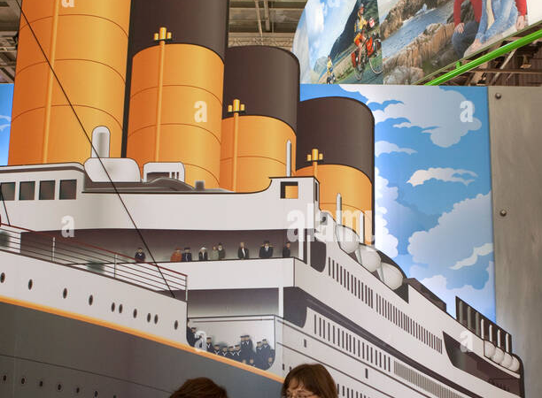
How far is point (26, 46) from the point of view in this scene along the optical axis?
4.22m

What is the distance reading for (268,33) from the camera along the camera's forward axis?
8951mm

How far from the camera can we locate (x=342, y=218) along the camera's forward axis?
13.1ft

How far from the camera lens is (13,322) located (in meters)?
3.54

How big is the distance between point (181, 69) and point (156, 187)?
0.80 m

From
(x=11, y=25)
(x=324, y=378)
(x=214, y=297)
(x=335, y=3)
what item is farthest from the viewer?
(x=11, y=25)

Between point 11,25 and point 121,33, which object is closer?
point 121,33

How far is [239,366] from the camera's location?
3553 mm

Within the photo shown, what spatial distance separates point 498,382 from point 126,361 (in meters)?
2.01

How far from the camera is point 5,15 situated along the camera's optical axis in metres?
9.01

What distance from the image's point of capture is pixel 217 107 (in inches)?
168

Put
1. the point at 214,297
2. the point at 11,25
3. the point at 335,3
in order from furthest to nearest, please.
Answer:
1. the point at 11,25
2. the point at 335,3
3. the point at 214,297

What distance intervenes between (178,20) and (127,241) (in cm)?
141

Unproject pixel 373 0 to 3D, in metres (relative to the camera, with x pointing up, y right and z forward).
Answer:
(1.37, 0.72, 5.00)

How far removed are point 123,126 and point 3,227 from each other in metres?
0.92

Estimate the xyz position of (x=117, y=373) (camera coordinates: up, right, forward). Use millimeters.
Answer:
(-884, -768, 3542)

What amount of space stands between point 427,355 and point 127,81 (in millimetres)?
2365

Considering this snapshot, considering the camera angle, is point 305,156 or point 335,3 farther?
point 335,3

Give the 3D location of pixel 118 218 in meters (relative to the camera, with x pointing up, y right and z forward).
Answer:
(-0.11, -0.78, 3.72)

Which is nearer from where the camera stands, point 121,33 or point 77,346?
point 77,346

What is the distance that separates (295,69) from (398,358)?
1861 millimetres

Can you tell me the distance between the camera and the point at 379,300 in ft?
12.3

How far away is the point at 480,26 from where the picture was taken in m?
4.14
